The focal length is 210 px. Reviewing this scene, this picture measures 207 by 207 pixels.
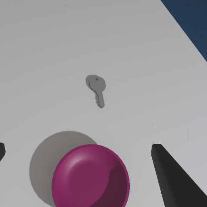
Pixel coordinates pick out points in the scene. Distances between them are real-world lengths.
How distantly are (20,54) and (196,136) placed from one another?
0.272 m

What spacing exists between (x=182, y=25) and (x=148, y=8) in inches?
64.65

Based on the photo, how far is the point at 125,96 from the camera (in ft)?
0.988

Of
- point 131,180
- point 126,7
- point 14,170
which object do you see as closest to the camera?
point 14,170

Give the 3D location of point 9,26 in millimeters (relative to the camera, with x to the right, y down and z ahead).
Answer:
(-131, -107, 300)

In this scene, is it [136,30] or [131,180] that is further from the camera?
[136,30]

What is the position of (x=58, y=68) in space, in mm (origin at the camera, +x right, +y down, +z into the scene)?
(-61, -48, 292)

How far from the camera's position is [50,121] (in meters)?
0.256

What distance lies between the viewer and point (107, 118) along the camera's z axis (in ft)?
0.913

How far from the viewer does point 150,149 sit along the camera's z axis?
275 mm

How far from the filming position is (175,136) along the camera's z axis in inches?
11.57

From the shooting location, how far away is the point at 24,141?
0.239 metres

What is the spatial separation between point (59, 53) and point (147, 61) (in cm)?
13.9

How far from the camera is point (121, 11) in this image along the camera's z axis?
379 millimetres

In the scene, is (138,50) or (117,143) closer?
(117,143)

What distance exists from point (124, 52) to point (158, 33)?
0.092m

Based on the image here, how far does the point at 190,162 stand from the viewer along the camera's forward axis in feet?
0.927
